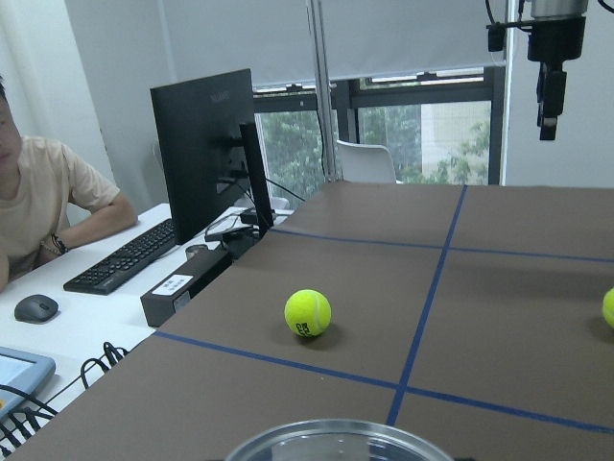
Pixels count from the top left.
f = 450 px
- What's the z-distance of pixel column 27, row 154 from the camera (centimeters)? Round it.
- 124 cm
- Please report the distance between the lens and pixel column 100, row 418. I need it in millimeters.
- 547 mm
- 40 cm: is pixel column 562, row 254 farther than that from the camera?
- yes
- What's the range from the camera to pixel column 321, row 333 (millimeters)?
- 664 mm
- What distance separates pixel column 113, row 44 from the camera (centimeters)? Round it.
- 214 cm
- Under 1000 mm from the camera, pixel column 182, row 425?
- yes
